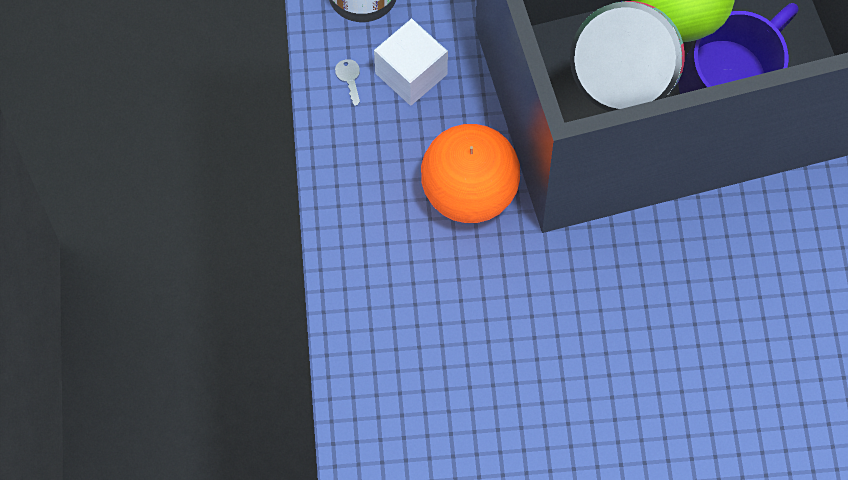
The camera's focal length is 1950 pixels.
How far from the camera would you say the spot at x=513, y=124 is? 1.61 meters
How far from the camera would you say the key near x=349, y=77 is? 1.66 meters
How far from the camera would you say the spot at x=78, y=443 is? 2.29 meters
How far from the camera would you say the spot at x=84, y=409 is? 2.31 meters
How far from the camera would you say the can near x=626, y=55 is? 1.48 meters
How far from the camera would you say the cube near x=411, y=62 is? 1.62 meters
